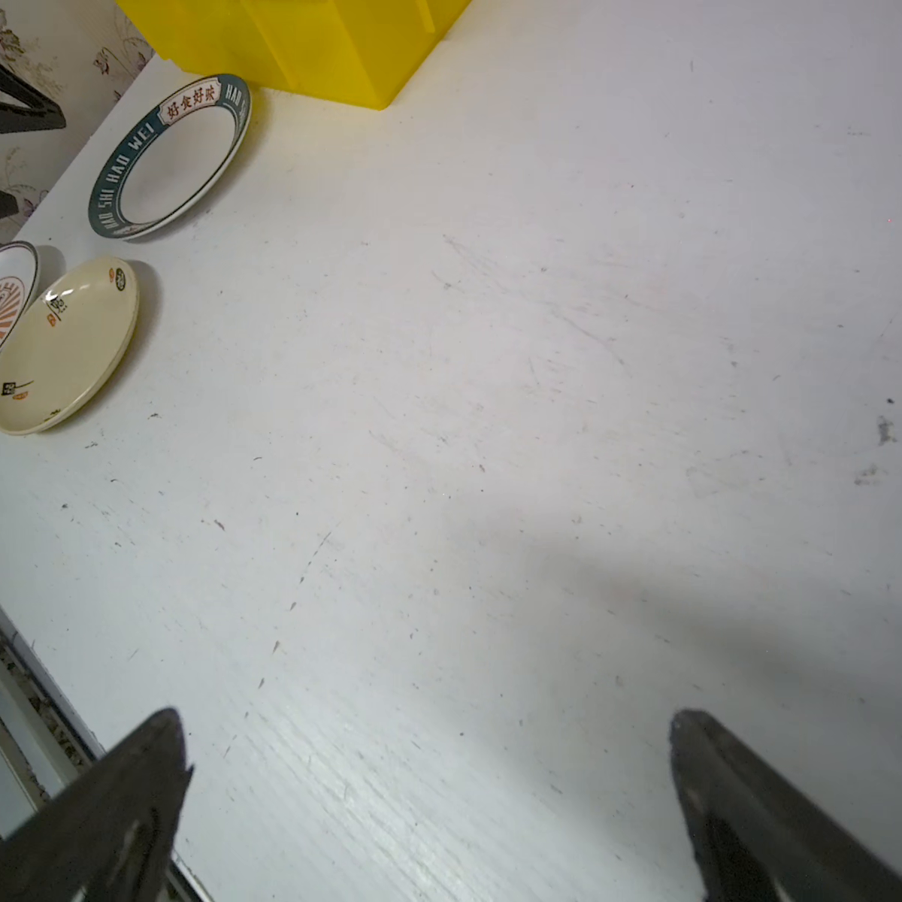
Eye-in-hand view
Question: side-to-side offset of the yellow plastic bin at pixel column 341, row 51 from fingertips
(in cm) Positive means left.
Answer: 5.2

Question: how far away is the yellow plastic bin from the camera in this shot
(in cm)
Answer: 34.5

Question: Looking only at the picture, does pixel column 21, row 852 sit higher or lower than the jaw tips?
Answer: lower

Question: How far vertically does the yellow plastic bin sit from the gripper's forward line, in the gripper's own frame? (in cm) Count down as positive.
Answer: -15.8

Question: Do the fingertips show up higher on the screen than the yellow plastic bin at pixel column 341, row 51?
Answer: no

